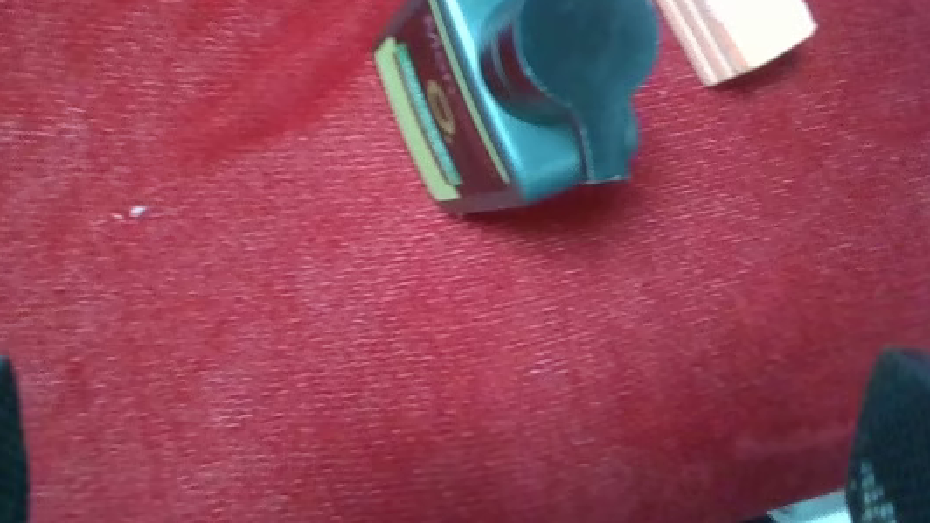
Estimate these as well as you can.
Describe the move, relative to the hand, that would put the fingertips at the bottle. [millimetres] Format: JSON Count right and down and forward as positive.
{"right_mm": 19, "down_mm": -10, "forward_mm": 108}
